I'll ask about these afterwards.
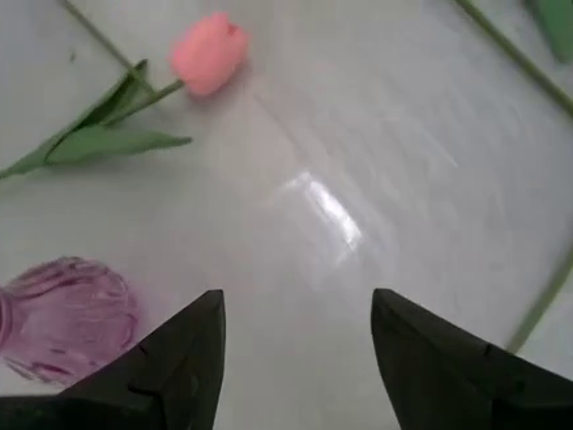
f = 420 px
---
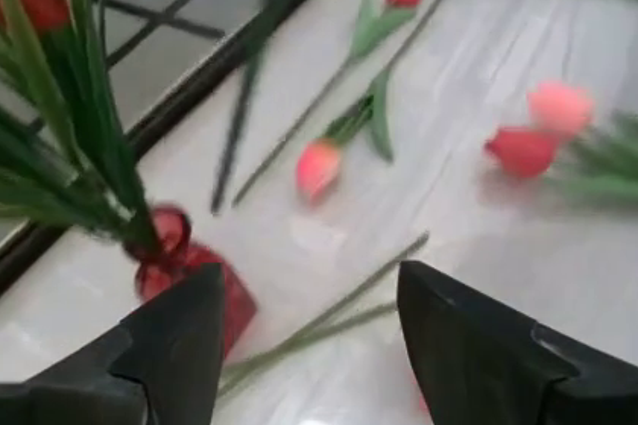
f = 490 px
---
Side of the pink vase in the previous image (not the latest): left.
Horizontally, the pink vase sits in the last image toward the left.
